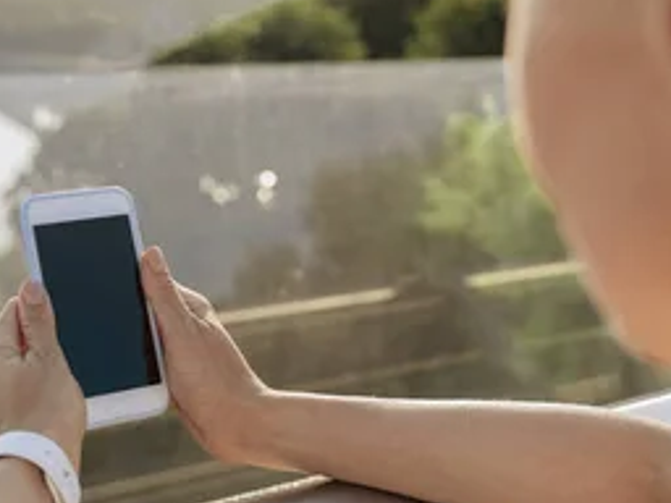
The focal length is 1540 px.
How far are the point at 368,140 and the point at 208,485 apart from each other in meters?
0.32

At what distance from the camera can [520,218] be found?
1.38 meters

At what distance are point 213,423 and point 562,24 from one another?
1.84 ft

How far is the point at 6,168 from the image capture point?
108 centimetres

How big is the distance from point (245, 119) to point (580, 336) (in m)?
0.43

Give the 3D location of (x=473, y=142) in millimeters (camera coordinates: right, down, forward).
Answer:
(119, -94, 1331)

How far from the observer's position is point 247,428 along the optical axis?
1.01 meters

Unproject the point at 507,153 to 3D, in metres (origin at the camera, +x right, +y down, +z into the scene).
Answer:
(0.15, -0.09, 1.36)

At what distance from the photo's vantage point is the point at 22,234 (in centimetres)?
97

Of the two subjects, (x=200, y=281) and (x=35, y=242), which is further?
(x=200, y=281)

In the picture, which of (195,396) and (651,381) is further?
(651,381)

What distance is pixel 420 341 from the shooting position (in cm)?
133

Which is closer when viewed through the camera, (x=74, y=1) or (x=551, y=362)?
(x=74, y=1)

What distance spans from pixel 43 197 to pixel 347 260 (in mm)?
367

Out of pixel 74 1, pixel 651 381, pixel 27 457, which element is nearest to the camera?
pixel 27 457

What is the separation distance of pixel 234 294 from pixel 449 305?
0.23 metres

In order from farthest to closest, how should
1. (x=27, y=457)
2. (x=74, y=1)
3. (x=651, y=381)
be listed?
(x=651, y=381), (x=74, y=1), (x=27, y=457)

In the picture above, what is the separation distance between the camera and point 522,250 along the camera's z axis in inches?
54.9

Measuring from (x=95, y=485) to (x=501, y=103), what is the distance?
1.62 ft

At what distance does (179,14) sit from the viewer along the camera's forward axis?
1161mm

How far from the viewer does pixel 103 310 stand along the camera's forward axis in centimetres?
101

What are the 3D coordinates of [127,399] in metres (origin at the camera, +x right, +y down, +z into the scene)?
(-0.14, 0.10, 1.01)

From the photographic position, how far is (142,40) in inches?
45.3
